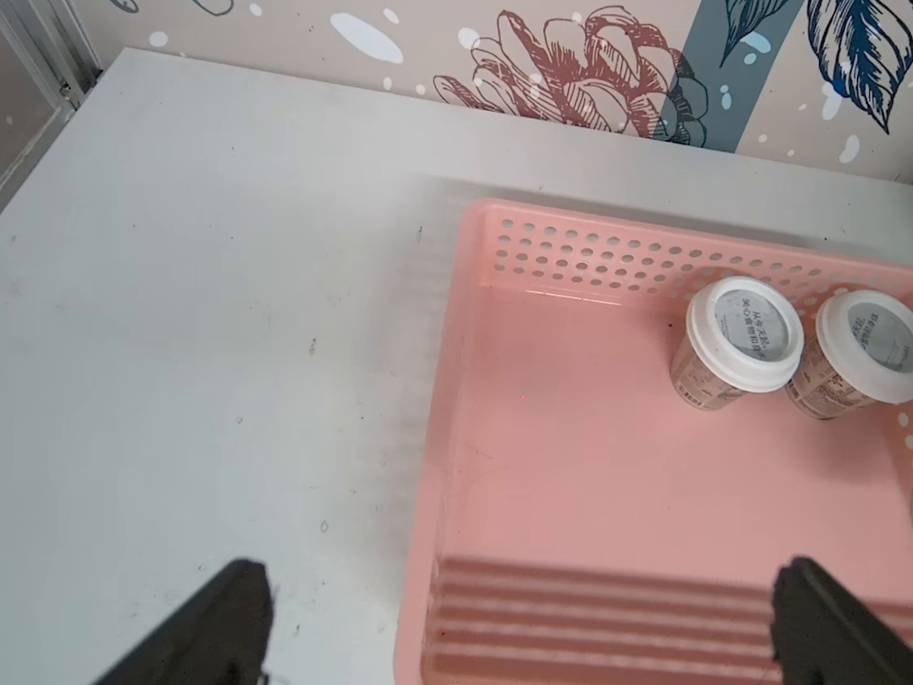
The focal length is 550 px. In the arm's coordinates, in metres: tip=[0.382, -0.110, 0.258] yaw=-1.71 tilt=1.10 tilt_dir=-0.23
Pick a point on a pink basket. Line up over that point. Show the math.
Pink basket: pixel (616, 515)
Spot straight below the gripper: (448, 651)
Gap right in the picture ~ 0.100 m
Gap up in the picture ~ 0.067 m
Picture right, in the arm's axes = (cos(yaw), sin(yaw)) = (cos(-1.71), sin(-1.71)) = (-0.139, -0.990)
Picture up, in the arm's axes = (-sin(yaw), cos(yaw)) = (0.990, -0.139)
Move = gap right * picture right + gap up * picture up = 0.100 * (-0.139, -0.990) + 0.067 * (0.990, -0.139) = (0.052, -0.108) m
Goal = tip + move = (0.382, -0.110) + (0.052, -0.108) = (0.434, -0.218) m
Distance to move = sqrt(0.052**2 + (-0.108)**2) = 0.120 m
Lined up before moving (within 0.02 m)? 0.120 >= 0.02, so no
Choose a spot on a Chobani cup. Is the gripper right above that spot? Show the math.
Chobani cup: pixel (740, 349)
Spot straight below the gripper: (448, 651)
Gap right in the picture ~ 0.167 m
Gap up in the picture ~ 0.145 m
Picture right, in the arm's axes = (cos(yaw), sin(yaw)) = (cos(-1.71), sin(-1.71)) = (-0.139, -0.990)
Picture up, in the arm's axes = (-sin(yaw), cos(yaw)) = (0.990, -0.139)
Move = gap right * picture right + gap up * picture up = 0.167 * (-0.139, -0.990) + 0.145 * (0.990, -0.139) = (0.120, -0.185) m
Goal = tip + move = (0.382, -0.110) + (0.120, -0.185) = (0.502, -0.295) m
Distance to move = sqrt(0.120**2 + (-0.185)**2) = 0.221 m
Lined up (within 0.02 m)? 0.221 >= 0.02, so no
